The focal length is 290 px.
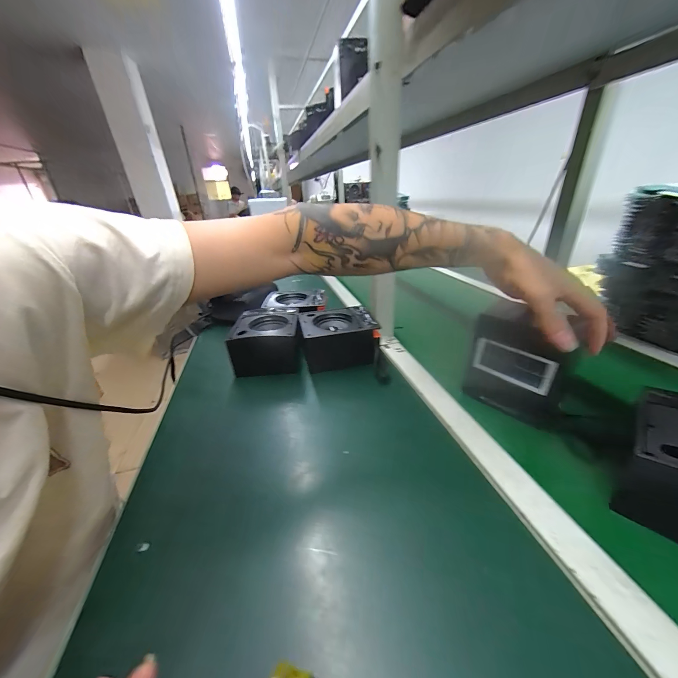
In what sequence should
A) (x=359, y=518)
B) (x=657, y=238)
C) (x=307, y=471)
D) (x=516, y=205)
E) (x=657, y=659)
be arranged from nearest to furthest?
(x=657, y=659)
(x=359, y=518)
(x=307, y=471)
(x=657, y=238)
(x=516, y=205)

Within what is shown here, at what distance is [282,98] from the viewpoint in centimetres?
174.5

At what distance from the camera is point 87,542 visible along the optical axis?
0.304 metres

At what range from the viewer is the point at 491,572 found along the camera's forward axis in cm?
26.9

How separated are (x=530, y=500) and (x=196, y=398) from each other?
0.479 metres

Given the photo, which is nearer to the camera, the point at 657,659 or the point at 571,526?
the point at 657,659

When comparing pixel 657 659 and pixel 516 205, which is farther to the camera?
pixel 516 205

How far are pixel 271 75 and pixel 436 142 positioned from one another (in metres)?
1.400

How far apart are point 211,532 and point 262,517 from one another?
67mm

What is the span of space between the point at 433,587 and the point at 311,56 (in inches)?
79.12

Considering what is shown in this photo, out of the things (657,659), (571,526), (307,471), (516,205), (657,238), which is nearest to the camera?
(657,659)

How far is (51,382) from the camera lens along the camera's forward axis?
0.225 metres

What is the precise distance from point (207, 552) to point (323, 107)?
138.1cm

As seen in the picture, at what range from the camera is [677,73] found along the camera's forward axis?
1.427ft

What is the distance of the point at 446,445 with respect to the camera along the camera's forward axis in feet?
1.224

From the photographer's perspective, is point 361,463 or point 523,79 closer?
point 361,463

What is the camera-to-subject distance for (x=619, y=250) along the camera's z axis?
1.948ft

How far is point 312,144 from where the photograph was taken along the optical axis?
1.174m

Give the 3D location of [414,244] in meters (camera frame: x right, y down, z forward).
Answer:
(0.086, -0.109, 0.329)

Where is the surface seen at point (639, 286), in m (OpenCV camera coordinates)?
(0.583, -0.102, 0.555)

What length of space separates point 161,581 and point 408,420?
366mm

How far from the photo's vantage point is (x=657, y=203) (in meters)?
0.507

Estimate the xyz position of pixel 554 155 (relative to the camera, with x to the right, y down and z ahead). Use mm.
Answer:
(598, -510, 795)
